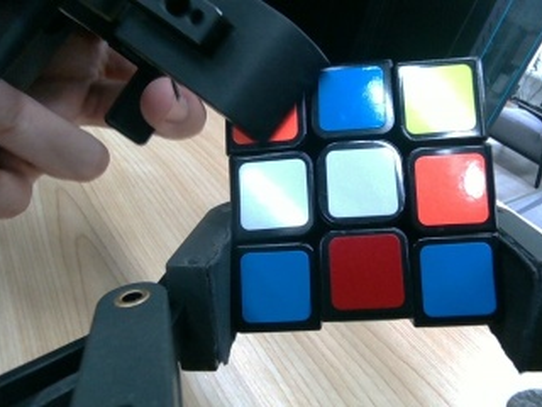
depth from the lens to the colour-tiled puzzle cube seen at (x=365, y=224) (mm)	79
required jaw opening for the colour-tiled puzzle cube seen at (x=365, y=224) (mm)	56
